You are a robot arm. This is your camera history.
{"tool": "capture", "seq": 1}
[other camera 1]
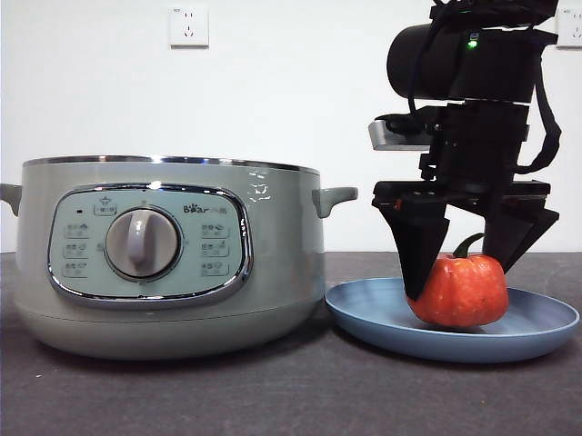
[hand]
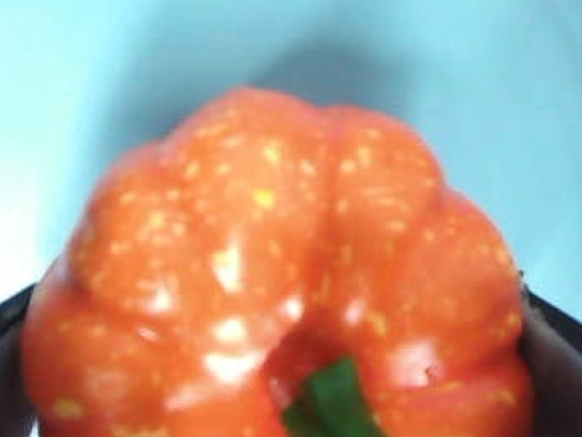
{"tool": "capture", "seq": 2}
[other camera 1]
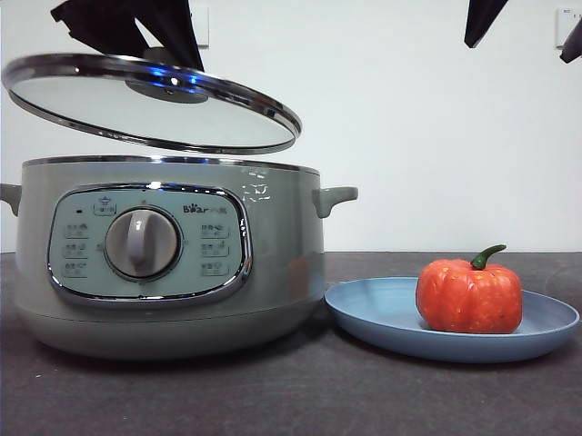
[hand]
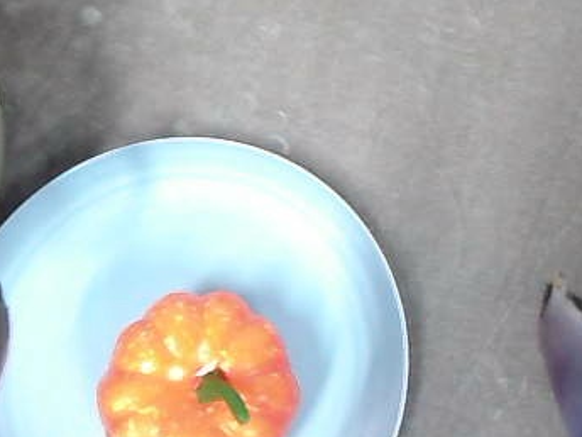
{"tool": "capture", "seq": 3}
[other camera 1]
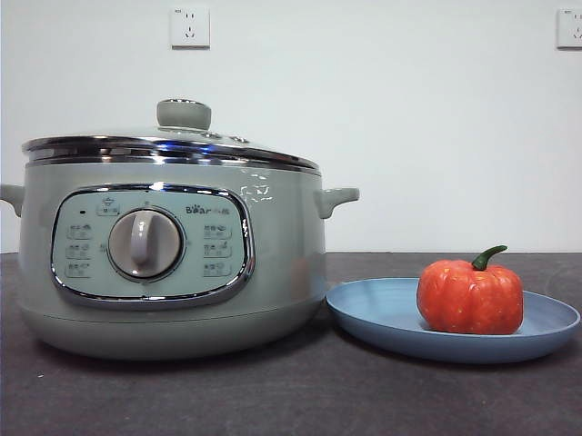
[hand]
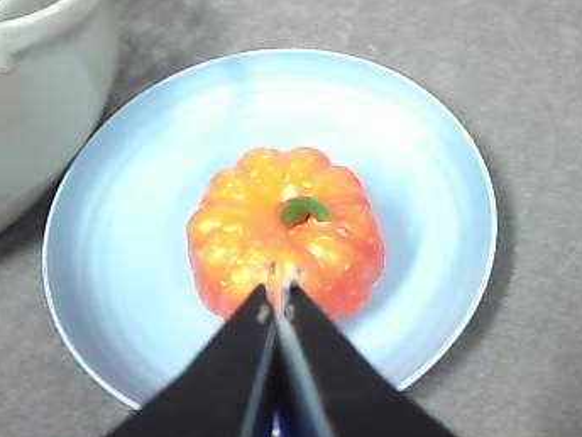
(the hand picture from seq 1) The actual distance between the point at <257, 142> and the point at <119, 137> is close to 61 mm.
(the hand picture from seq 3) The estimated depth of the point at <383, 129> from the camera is 381 mm.
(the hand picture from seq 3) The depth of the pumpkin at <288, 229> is 298 mm.
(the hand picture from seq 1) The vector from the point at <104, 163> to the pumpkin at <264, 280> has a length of 73 mm.
